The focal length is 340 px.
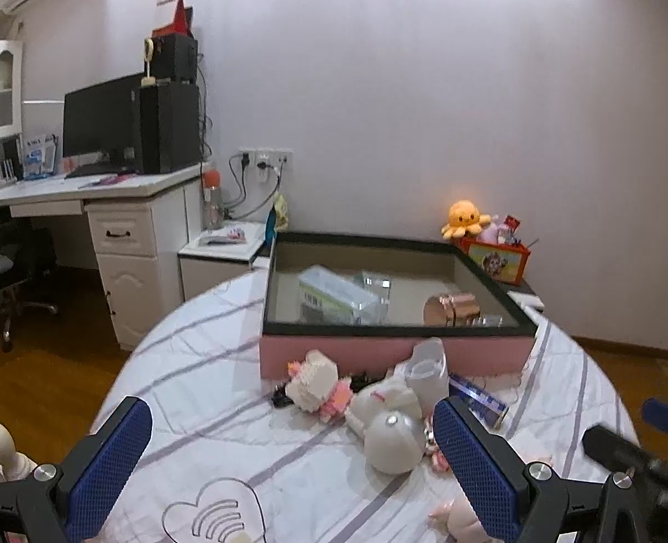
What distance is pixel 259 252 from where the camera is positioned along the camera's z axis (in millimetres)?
1330

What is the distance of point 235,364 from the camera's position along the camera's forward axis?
11.83 inches

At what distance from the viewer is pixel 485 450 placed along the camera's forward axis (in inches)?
3.02

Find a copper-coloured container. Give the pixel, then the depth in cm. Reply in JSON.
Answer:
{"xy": [452, 309], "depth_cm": 35.4}

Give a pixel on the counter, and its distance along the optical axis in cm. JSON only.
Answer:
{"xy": [98, 189], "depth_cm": 97.3}

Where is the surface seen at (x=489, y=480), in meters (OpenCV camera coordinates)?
(0.042, 0.051, 0.069)

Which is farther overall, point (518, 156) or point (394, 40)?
point (518, 156)

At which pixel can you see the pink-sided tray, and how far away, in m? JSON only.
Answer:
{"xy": [397, 354], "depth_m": 0.294}

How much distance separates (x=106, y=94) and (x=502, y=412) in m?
1.782

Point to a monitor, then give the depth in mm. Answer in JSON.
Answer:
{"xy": [104, 120], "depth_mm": 1224}

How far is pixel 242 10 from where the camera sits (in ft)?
3.789

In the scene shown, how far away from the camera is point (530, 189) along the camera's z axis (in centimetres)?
138.3

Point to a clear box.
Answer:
[342,293]

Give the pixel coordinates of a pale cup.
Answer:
(427, 369)

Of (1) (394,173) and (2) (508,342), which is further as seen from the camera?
(1) (394,173)

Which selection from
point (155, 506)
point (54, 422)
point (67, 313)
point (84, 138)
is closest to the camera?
point (155, 506)

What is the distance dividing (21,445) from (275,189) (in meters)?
1.485

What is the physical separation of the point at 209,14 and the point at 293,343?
1.616 meters

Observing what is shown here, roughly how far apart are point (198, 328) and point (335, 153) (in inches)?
48.15

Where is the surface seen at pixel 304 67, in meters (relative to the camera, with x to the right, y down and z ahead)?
(-0.096, -0.873, 1.267)

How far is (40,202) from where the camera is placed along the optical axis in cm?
99.1

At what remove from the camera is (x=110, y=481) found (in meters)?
0.062

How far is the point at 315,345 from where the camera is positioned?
0.924 feet
